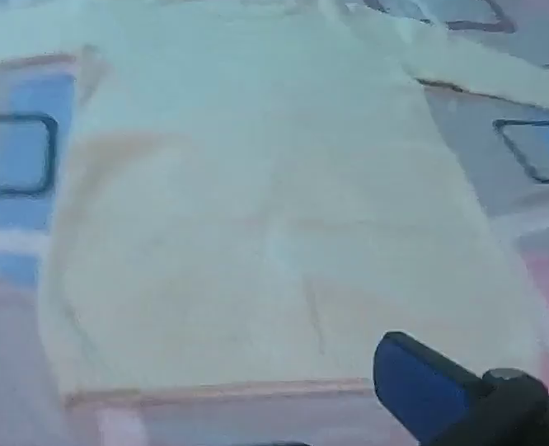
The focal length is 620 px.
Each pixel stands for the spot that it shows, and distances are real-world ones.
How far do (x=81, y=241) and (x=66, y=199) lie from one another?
4.8 centimetres

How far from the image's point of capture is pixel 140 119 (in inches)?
21.75

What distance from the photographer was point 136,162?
50.7 centimetres

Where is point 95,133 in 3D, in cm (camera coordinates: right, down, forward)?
(-15.9, -7.9, 52.6)

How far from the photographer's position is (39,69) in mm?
594

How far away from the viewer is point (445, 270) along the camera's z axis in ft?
1.544

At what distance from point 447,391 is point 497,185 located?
495 millimetres

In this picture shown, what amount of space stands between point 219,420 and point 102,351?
86 millimetres

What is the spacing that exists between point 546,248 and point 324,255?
212 millimetres

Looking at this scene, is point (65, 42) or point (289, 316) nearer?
point (289, 316)

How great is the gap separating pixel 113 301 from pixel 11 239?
98mm

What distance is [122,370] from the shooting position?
365 mm

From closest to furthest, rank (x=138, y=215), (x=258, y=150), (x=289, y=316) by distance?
(x=289, y=316) < (x=138, y=215) < (x=258, y=150)

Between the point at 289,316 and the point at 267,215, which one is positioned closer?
the point at 289,316

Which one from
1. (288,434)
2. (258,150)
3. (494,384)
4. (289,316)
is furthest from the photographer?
(258,150)

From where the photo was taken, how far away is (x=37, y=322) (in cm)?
37.8

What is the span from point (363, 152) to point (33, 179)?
0.296 metres

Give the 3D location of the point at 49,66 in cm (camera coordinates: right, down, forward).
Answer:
(-23.4, -16.5, 60.0)

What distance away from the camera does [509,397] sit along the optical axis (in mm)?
95

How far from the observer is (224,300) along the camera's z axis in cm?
41.9

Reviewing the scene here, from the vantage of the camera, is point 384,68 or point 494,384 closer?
point 494,384

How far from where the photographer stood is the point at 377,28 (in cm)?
75.3

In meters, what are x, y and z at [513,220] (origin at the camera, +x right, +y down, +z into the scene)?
(0.220, 0.000, 0.532)
